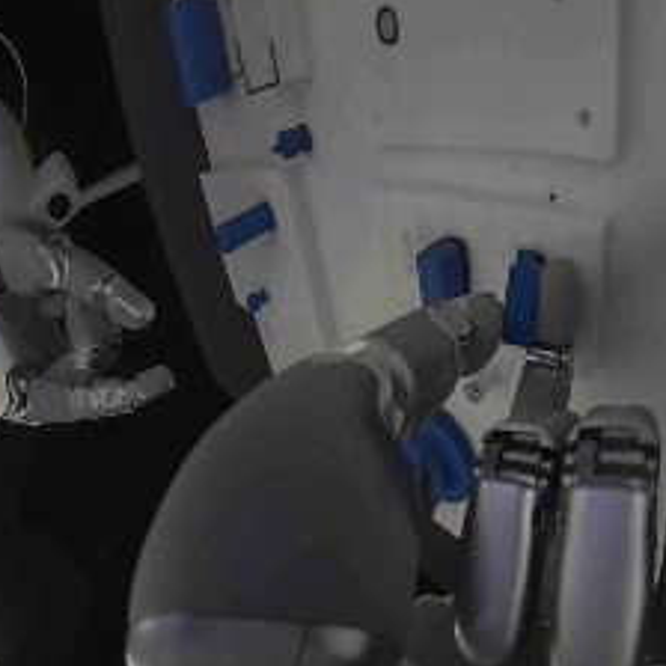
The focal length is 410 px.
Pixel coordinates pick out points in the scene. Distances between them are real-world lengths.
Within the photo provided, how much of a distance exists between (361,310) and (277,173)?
83 mm

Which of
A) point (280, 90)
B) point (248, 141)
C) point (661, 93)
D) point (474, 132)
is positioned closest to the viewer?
point (661, 93)

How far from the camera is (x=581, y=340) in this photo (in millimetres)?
123

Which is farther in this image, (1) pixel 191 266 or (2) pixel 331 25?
(1) pixel 191 266

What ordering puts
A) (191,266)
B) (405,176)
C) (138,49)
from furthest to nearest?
(191,266) > (138,49) > (405,176)

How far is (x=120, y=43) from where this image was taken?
1.623 ft

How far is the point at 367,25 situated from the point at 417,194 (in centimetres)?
6.1

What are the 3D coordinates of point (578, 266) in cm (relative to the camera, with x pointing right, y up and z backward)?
(7.9, 1.9, -11.5)

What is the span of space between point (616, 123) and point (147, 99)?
525mm

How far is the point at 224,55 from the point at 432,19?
176 millimetres

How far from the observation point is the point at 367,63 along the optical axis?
158 mm

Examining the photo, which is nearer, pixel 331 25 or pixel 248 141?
pixel 331 25

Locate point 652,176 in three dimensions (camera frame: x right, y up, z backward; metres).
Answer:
(0.091, 0.040, -0.090)

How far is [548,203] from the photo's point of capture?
122 millimetres

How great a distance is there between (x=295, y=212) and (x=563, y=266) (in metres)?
0.17

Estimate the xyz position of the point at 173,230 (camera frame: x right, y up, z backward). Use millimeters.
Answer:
(-228, 116, -561)

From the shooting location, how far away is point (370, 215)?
0.629 feet

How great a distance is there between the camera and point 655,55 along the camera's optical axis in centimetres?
7.7

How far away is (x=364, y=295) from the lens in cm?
23.5

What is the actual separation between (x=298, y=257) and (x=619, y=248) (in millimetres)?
187

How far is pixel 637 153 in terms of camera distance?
9.2cm

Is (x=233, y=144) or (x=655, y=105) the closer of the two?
(x=655, y=105)

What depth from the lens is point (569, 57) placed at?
0.09 m
